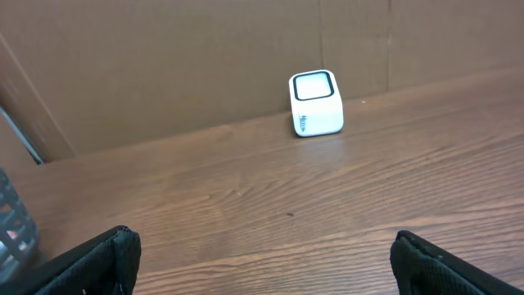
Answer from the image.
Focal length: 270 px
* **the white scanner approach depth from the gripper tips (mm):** 390
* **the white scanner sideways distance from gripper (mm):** right 98
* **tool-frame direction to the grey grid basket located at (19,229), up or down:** down
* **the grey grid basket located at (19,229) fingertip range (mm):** 349
